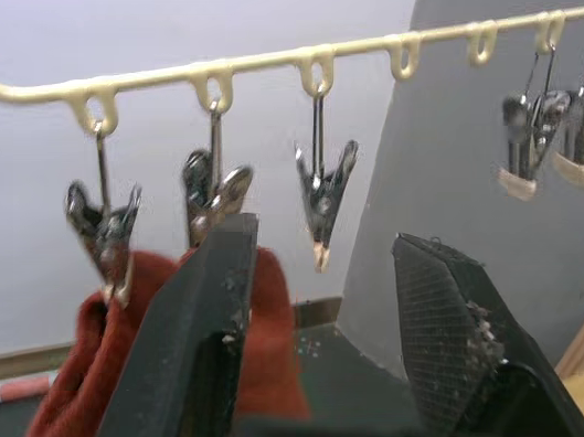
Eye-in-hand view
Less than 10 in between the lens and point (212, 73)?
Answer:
Yes
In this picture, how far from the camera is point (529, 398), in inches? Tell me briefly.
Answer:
The estimated depth of point (529, 398) from the camera is 2.5 in.
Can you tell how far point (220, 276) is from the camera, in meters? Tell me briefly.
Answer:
The depth of point (220, 276) is 0.072 m.
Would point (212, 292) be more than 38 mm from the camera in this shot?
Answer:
Yes
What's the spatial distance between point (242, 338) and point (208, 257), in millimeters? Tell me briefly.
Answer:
From point (242, 338) to point (208, 257) it is 17 mm.
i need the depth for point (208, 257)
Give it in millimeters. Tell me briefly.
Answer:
Point (208, 257) appears at a camera distance of 76 mm.
